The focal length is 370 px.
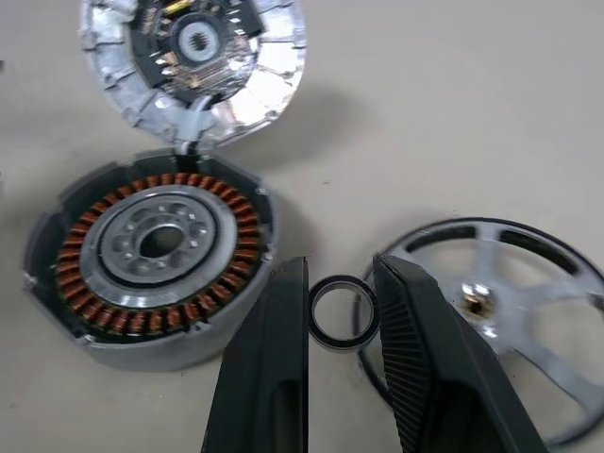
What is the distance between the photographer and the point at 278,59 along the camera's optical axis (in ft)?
0.532

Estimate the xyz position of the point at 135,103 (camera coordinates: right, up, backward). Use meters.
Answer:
(-0.069, 0.052, -0.157)

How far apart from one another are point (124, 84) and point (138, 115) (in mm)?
14

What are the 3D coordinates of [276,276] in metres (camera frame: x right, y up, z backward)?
(-0.005, -0.011, -0.085)

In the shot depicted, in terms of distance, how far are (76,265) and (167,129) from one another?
0.067 metres

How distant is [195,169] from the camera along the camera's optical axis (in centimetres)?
16.8

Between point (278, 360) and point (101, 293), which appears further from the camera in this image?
point (101, 293)

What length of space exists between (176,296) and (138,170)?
6.8 cm

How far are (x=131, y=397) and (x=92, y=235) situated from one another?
2.43 inches

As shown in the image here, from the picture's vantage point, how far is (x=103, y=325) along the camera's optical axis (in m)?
0.121

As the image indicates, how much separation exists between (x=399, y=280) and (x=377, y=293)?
1.4cm

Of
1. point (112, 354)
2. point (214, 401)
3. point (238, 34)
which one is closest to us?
point (214, 401)

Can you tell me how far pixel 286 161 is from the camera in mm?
202

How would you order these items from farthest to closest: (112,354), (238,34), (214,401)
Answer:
(238,34)
(112,354)
(214,401)

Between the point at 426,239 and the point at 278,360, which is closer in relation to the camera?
the point at 278,360

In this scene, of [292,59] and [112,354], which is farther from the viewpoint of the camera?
[292,59]

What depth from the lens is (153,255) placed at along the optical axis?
0.143 metres

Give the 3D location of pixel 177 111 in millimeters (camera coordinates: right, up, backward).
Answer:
(-52, 50, -160)

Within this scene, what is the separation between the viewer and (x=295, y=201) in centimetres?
18.8

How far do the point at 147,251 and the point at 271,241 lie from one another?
0.048 m

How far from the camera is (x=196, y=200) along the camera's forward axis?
0.154 m

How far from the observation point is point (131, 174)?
0.163 m

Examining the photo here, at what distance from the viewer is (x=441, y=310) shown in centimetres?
6.9
